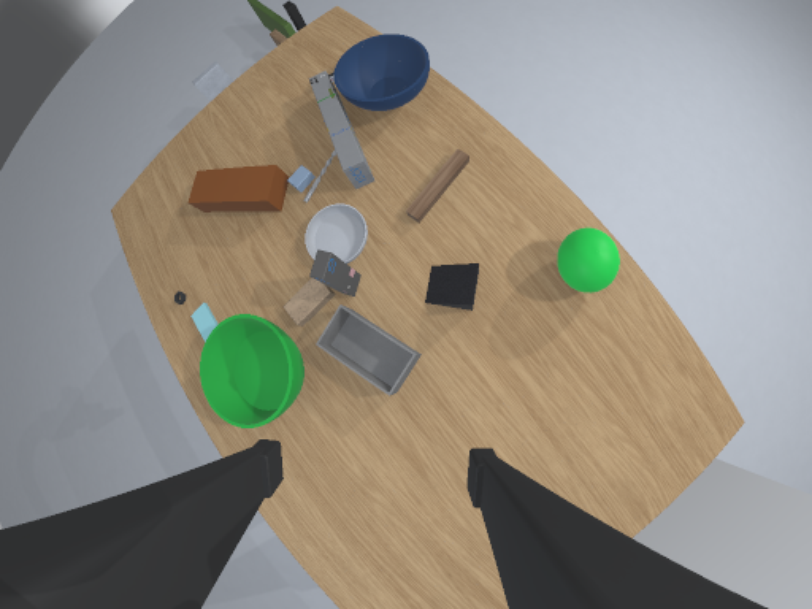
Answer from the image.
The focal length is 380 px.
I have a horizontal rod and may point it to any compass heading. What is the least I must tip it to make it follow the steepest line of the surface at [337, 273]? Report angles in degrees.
90
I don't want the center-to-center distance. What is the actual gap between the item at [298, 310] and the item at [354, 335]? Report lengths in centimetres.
2.6
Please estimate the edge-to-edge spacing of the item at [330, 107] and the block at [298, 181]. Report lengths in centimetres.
4.3
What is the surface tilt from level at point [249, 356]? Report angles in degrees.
0
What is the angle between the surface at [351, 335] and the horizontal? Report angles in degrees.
0
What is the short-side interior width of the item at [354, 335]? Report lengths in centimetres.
4.5
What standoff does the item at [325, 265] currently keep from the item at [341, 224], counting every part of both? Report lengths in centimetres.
0.6
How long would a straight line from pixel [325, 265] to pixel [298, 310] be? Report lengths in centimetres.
10.6
